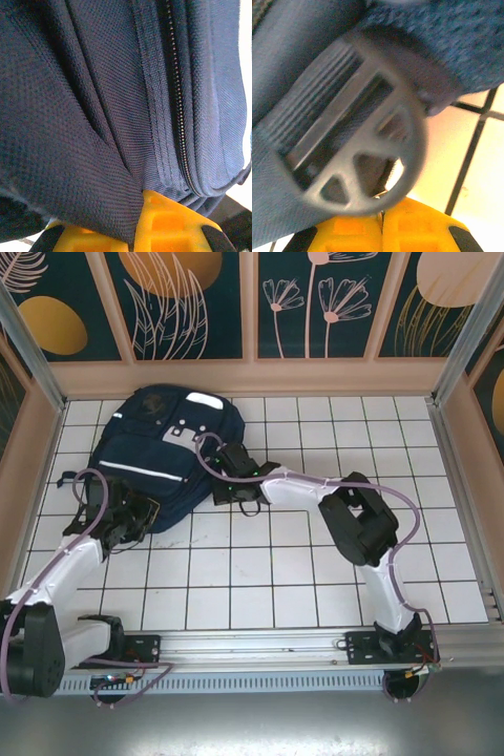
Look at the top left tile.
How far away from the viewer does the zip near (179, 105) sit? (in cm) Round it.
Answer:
9 cm
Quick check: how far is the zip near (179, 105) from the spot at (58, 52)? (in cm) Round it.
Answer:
5 cm
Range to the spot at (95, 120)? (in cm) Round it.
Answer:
7 cm
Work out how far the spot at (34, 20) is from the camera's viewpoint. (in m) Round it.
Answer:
0.06 m
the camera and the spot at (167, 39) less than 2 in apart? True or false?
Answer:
false
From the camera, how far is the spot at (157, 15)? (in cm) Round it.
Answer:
7 cm
